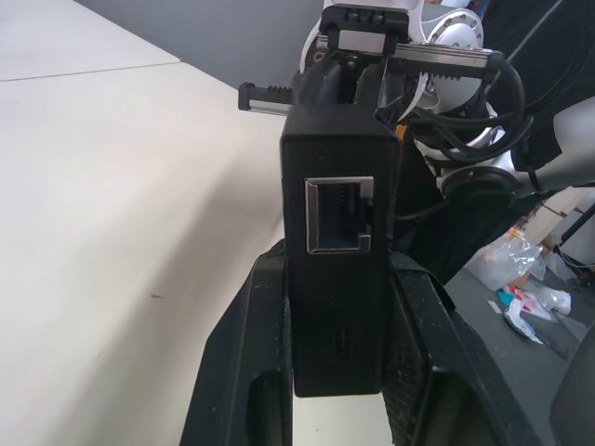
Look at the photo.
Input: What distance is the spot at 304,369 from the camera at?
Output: I'd estimate 8.1 centimeters.
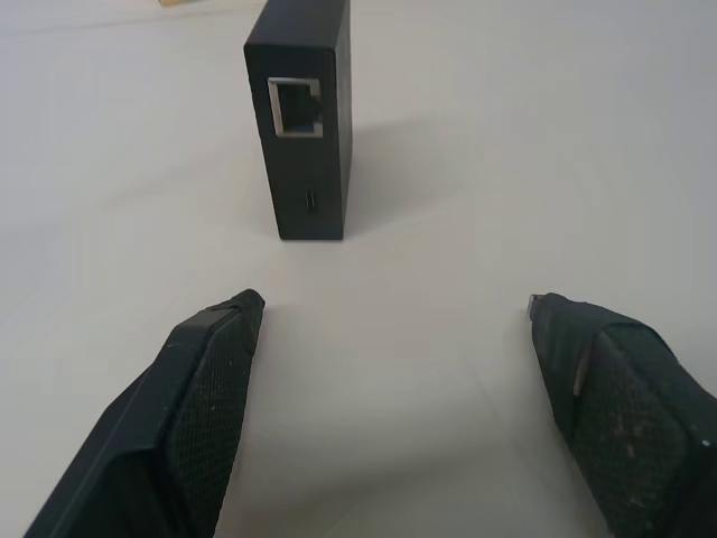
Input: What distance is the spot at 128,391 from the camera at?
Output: I'd estimate 6.4 centimeters.
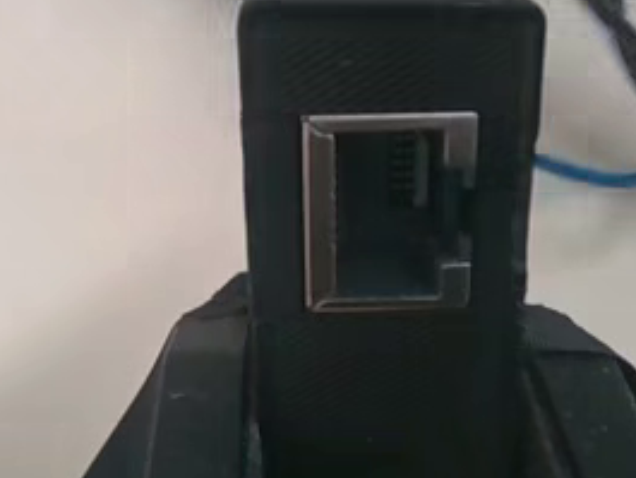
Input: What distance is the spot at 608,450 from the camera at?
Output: I'd estimate 6.9 centimeters.
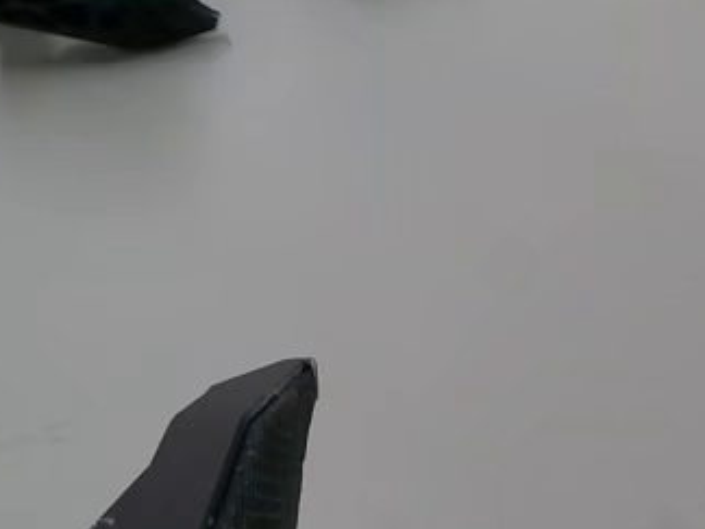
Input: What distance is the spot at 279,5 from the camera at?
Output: I'd estimate 33.7 centimeters.
